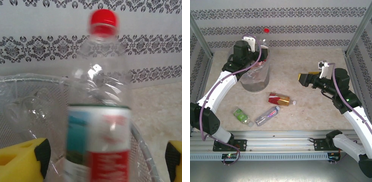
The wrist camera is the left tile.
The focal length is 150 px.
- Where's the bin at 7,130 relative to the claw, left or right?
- left
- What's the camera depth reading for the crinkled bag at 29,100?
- approx. 9.0 in
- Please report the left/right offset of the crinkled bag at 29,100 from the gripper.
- 4.8 in left
